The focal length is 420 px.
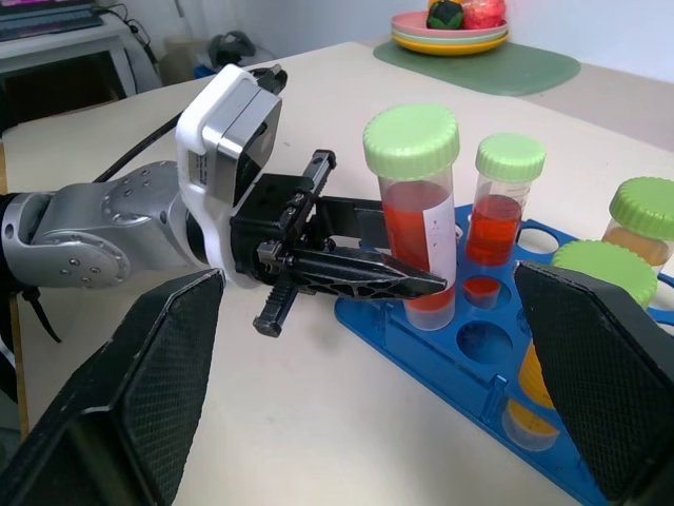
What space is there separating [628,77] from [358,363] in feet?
2.011

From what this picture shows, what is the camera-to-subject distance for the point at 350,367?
0.867ft

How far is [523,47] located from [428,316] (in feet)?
2.242

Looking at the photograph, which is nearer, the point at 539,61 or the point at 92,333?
the point at 92,333

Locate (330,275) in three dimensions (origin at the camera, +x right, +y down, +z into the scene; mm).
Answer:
(0, 11, 201)

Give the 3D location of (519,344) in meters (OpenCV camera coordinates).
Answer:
(0.099, 0.049, 0.218)

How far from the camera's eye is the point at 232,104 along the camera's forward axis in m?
0.166

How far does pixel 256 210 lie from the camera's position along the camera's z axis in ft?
0.697

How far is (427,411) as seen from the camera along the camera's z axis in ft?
0.786

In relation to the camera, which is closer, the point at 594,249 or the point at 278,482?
the point at 594,249

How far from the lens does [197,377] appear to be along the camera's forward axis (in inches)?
3.20

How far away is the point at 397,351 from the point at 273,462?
9.6cm

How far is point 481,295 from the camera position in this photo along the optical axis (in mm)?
251

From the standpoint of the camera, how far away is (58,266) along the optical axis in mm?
236

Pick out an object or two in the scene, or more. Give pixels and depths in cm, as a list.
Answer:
- red tube (417, 226): 18.0 cm

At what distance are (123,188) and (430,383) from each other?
213 mm

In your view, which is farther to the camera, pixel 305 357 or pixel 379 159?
pixel 305 357

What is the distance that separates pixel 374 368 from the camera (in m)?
0.263
